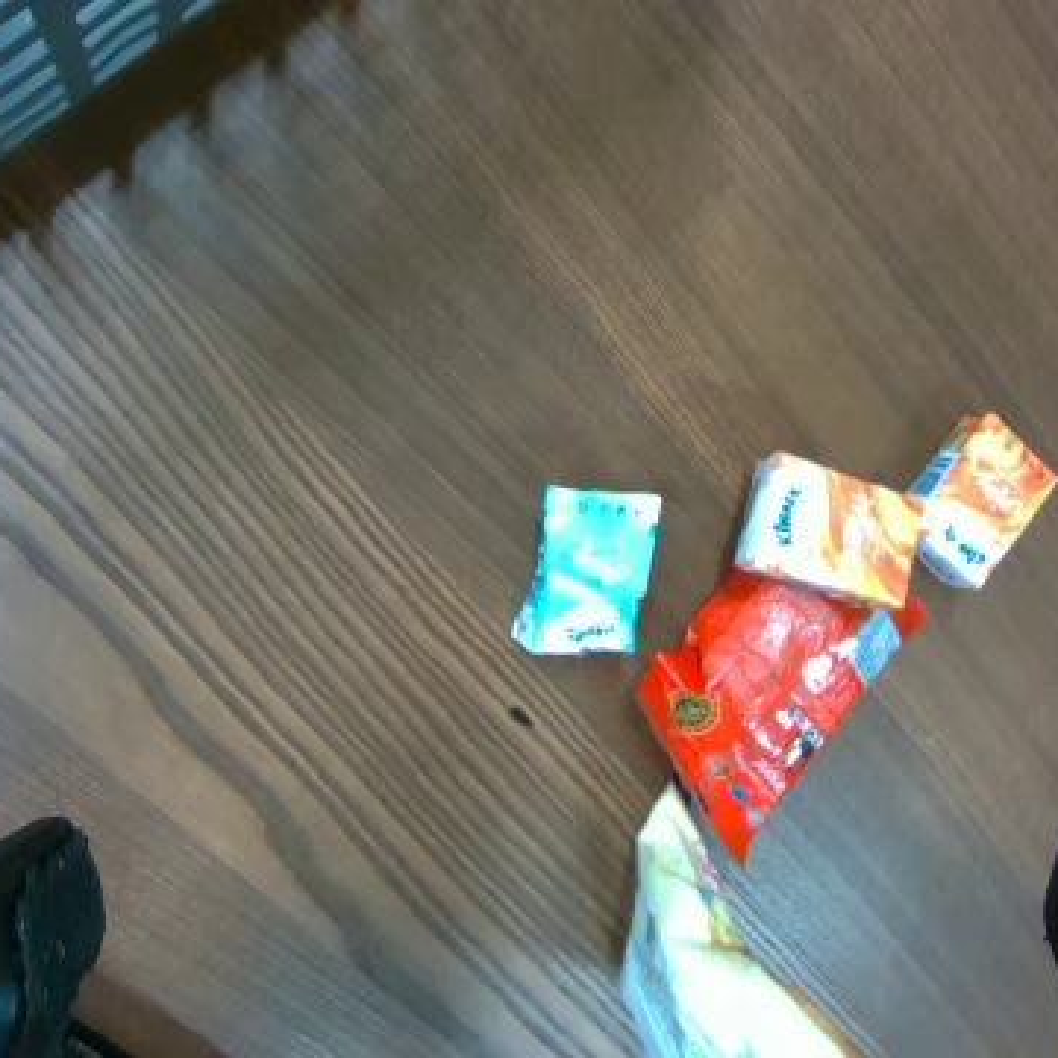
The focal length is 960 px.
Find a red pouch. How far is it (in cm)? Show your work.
Location: (753, 692)
Opposite edges: (691, 626), (831, 733)
Span in pixels = √((831 − 691)² + (733 − 626)²) = 176 px
Real span ≈ 8.3 cm
Depth = focal length × real span / span in pixels = 960 × 8.3 / 176 = 45.3 cm
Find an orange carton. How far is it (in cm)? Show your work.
Location: (988, 483)
Opposite edges: (925, 563), (1018, 442)
Span in pixels = √((1018 − 925)² + (563 − 442)²) = 153 px
Real span ≈ 7.5 cm
Depth = focal length × real span / span in pixels = 960 × 7.5 / 153 = 47.1 cm
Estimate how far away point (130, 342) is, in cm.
36.3
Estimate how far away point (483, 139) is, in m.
0.397
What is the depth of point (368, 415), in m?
0.395
